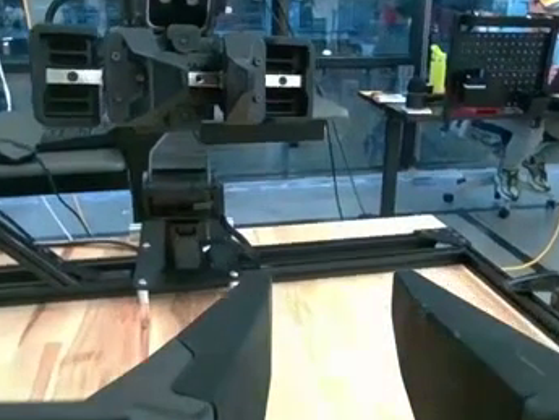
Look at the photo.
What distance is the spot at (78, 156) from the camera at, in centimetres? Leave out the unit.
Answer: 96.6
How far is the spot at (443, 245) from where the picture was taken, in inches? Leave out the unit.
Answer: 27.9
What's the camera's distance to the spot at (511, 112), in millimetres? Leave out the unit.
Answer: 2320
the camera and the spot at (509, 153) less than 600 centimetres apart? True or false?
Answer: True.
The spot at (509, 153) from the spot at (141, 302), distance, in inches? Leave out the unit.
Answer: 102.1
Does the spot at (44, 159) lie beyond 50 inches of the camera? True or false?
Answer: False.
